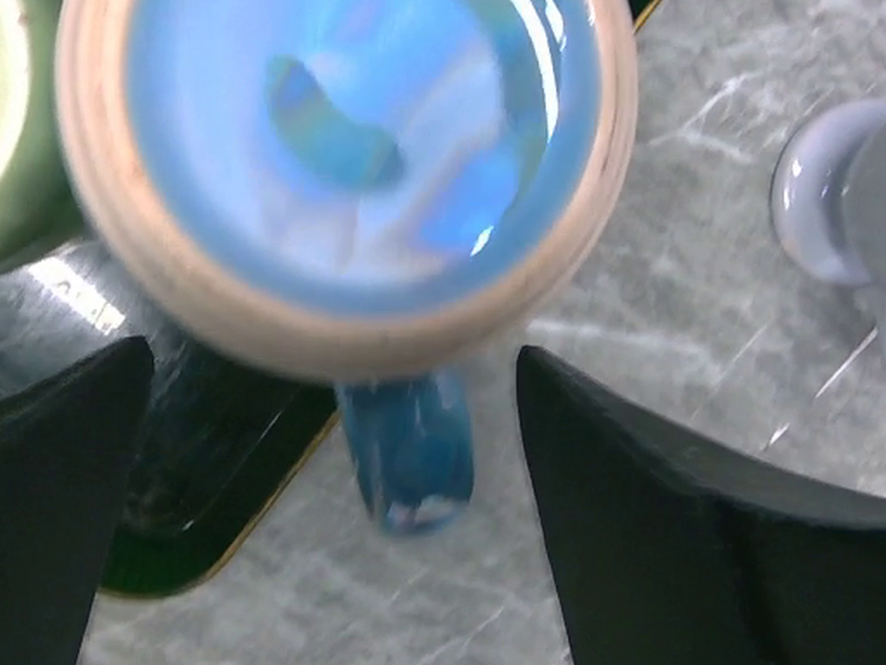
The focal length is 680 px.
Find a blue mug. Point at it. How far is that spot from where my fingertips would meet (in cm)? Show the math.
Where the fingertips would meet: pixel (329, 359), depth ~ 14.9 cm
Blue mug: pixel (346, 76), depth ~ 9.1 cm
Forward = object depth - fingertip depth = 9.1 - 14.9 = -5.8 cm
Right of the fingertips ~ 0.4 cm
Down from the fingertips ~ -4.5 cm
Distance = sqrt(forward**2 + right**2 + down**2) = sqrt((-5.8)**2 + 0.4**2 + (-4.5)**2) = 7.4 cm
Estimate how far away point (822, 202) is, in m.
0.23
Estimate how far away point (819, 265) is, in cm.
23.9
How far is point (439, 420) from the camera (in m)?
0.11
